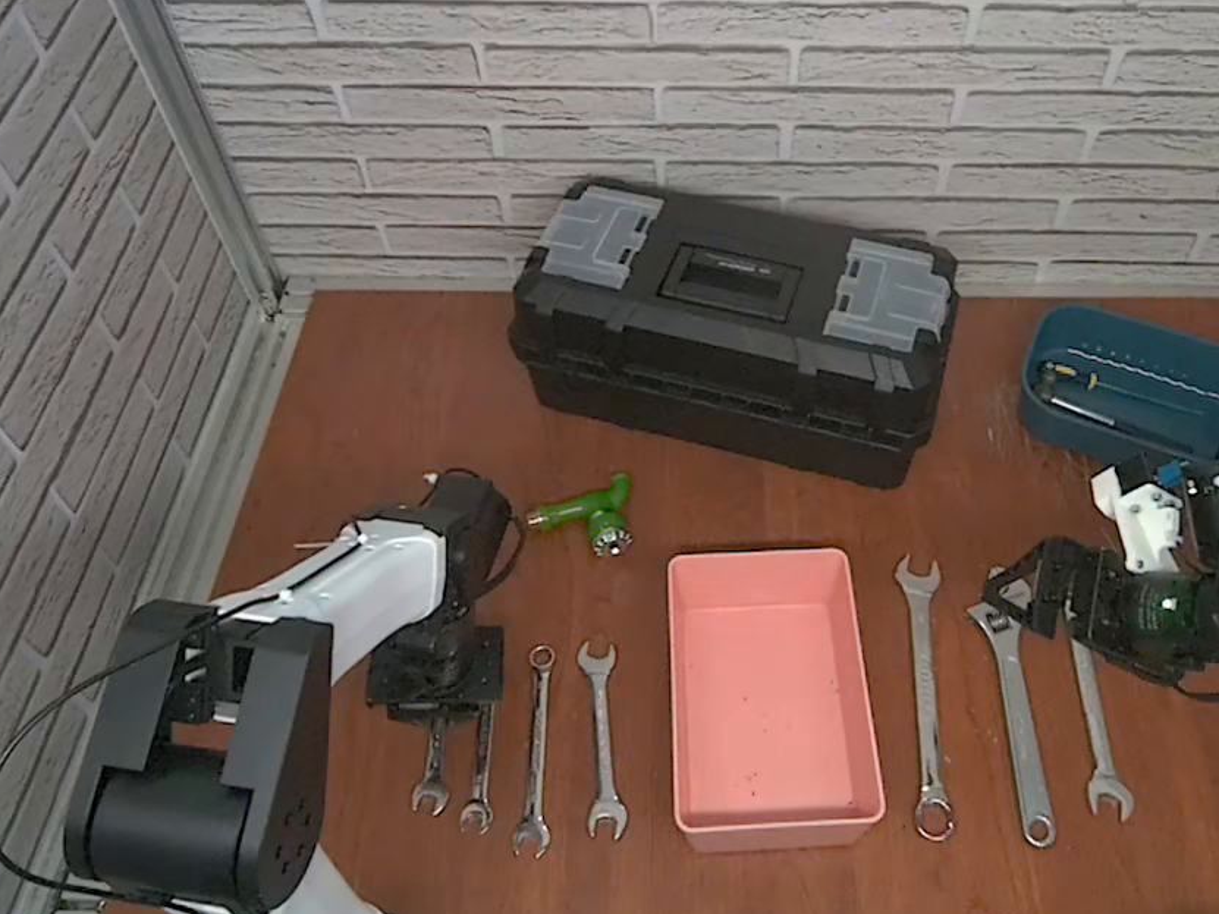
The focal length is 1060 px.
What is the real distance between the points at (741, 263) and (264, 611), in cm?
59.2
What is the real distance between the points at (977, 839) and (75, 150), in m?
0.94
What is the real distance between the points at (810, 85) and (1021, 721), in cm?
63.1
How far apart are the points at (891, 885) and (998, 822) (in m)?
0.10
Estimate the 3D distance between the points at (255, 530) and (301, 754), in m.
0.61
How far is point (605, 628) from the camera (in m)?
0.97
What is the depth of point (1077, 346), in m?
1.16
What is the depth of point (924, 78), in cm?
105.9
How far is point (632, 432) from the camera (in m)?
1.10
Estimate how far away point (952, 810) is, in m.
0.86
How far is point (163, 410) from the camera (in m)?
1.05
